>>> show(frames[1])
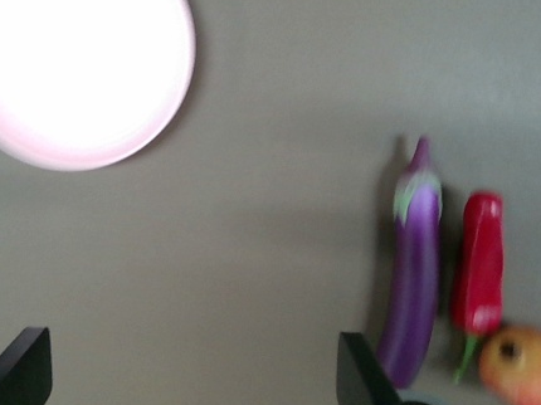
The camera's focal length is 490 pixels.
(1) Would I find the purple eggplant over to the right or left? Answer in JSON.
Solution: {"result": "right"}
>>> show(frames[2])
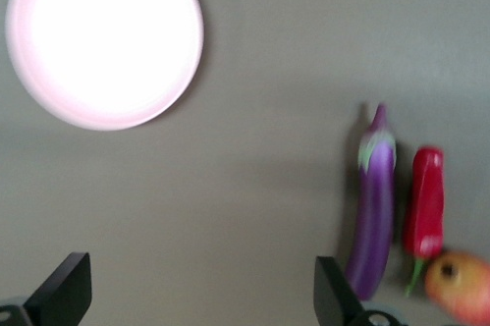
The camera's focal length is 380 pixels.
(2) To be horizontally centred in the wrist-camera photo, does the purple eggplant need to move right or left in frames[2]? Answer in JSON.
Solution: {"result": "left"}
